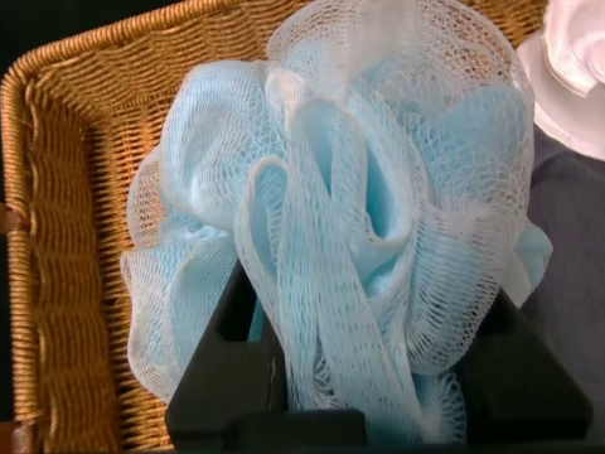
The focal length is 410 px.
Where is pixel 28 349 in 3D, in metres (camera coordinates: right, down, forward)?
(-0.132, 0.059, 0.198)

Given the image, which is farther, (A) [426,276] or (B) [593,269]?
(B) [593,269]

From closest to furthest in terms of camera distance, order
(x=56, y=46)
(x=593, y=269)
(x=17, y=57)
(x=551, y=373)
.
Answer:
1. (x=551, y=373)
2. (x=593, y=269)
3. (x=56, y=46)
4. (x=17, y=57)

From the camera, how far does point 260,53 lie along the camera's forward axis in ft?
0.88

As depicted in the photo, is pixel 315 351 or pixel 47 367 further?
pixel 47 367

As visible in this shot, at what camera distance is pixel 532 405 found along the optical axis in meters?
0.07

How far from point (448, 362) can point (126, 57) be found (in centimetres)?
25.4

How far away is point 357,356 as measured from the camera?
72mm

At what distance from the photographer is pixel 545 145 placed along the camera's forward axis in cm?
21.1

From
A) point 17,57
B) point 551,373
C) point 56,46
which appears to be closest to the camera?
point 551,373

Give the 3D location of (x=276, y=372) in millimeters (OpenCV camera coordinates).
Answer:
(-5, 27, 75)

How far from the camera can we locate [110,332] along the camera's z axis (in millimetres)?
253

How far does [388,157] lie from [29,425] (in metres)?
0.21

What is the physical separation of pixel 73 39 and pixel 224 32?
0.09m

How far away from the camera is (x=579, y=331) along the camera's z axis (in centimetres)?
19.2

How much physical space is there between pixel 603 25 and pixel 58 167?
33.0 centimetres

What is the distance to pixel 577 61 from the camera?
199mm

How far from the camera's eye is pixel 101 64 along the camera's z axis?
0.819 feet

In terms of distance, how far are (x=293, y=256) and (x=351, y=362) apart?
0.02 m

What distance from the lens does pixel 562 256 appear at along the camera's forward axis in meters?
0.20

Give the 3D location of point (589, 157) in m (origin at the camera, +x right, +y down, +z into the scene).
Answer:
(0.155, -0.038, 0.213)

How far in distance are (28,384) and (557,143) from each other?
0.955 feet

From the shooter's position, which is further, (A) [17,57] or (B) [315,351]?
(A) [17,57]
